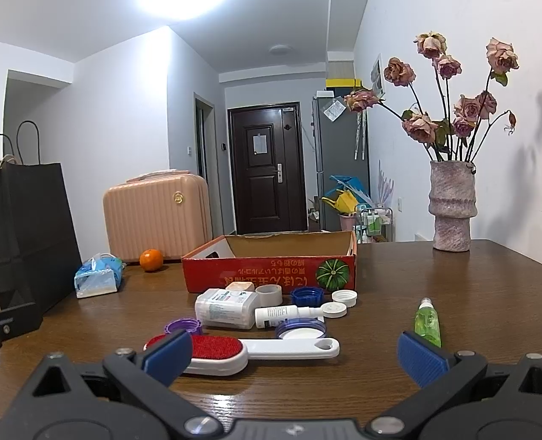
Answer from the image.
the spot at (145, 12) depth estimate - 93 inches
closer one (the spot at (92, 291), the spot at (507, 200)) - the spot at (92, 291)
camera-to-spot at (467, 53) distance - 33 inches
